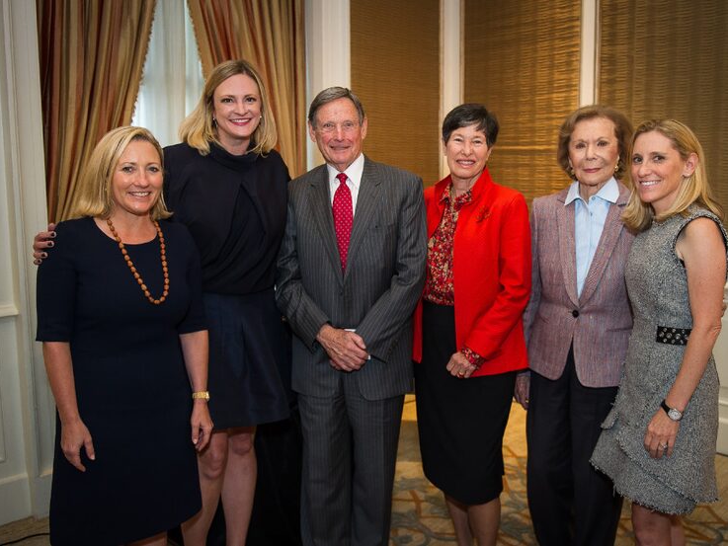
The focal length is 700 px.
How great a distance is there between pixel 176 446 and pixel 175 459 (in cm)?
4

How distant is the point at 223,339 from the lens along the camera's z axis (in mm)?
2326

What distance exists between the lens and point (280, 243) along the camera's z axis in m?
2.43

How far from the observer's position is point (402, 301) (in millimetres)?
2287

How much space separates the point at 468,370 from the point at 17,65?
2.25 m

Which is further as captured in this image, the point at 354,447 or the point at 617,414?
the point at 354,447

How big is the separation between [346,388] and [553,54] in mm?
3012

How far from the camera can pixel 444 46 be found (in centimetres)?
496

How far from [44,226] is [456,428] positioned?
2.00 m

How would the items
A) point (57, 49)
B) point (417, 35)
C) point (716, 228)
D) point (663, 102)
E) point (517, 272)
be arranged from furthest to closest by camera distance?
point (417, 35), point (663, 102), point (57, 49), point (517, 272), point (716, 228)

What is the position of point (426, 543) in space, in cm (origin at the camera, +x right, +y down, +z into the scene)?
(25, 110, 285)

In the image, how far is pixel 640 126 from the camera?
204 centimetres

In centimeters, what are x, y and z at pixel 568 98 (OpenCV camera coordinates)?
(129, -110, 438)

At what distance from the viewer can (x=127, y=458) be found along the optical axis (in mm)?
1912

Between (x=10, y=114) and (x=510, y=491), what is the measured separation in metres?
2.77

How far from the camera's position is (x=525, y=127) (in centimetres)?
464

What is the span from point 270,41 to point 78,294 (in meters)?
2.71

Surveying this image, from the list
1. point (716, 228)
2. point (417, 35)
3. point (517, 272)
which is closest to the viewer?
point (716, 228)

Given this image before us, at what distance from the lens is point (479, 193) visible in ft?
7.70

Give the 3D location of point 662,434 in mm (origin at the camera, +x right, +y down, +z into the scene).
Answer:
(804, 437, 1874)

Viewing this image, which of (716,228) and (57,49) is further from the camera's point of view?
(57,49)

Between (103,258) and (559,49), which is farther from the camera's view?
(559,49)

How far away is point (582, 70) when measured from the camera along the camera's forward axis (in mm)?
4281
